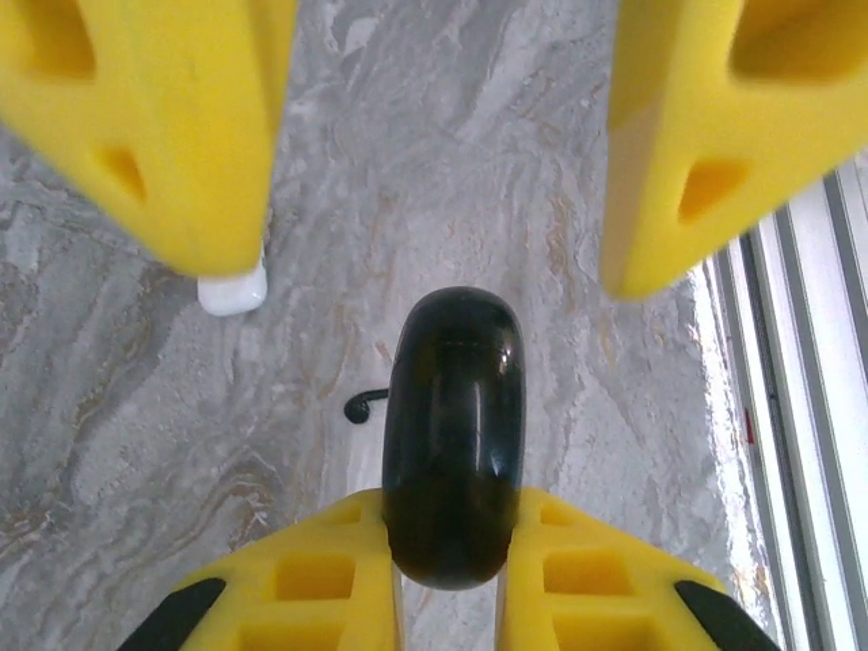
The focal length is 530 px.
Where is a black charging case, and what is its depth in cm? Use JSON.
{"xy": [452, 421], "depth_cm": 7.3}
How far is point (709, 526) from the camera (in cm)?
28.1
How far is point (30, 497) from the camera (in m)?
0.35
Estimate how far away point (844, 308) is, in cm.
29.3
